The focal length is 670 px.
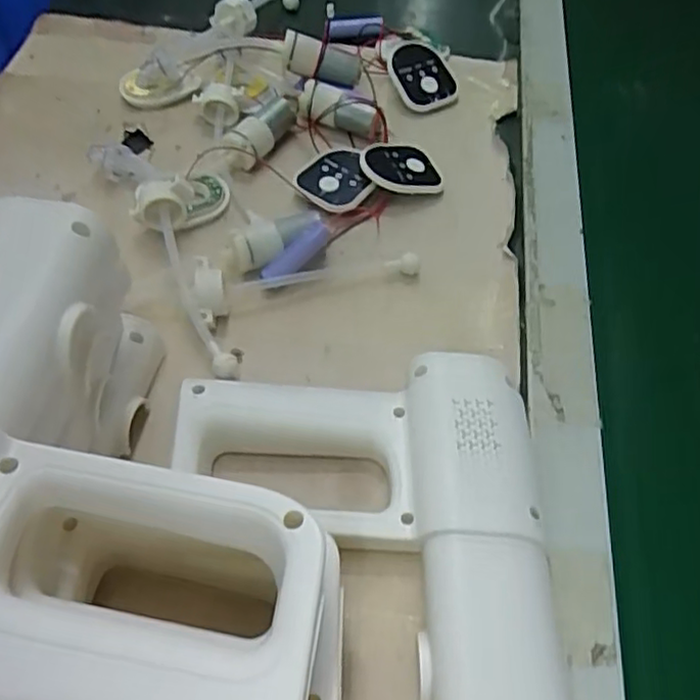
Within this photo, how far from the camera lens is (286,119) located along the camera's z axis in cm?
49.2

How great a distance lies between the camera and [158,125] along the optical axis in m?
0.496

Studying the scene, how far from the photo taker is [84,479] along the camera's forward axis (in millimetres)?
234

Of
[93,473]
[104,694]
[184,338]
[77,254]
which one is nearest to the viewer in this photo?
[104,694]

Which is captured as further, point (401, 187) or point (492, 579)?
point (401, 187)

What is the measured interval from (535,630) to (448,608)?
0.044 meters

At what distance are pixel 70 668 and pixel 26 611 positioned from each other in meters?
0.023

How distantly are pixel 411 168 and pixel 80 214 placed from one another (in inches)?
9.38

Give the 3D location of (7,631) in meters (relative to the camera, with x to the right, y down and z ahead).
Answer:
(-0.101, 0.083, 0.204)

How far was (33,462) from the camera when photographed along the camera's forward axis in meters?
0.238

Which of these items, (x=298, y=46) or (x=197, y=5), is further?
(x=197, y=5)

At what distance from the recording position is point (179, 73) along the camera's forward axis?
520mm

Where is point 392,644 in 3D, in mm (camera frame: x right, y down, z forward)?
(20, 135, 303)

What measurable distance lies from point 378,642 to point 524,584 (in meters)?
0.073

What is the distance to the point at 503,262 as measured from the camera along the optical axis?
432 millimetres

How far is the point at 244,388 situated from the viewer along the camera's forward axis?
355mm

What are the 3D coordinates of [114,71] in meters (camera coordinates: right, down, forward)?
(-0.180, -0.215, 0.540)

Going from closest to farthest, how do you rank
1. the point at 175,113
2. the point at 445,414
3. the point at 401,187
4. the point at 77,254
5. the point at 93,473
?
the point at 93,473, the point at 77,254, the point at 445,414, the point at 401,187, the point at 175,113

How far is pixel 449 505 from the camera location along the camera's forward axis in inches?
12.34

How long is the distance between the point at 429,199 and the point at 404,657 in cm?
29.4

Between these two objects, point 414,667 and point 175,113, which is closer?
point 414,667

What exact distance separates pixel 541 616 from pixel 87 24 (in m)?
0.560

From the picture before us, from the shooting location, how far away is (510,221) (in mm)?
447
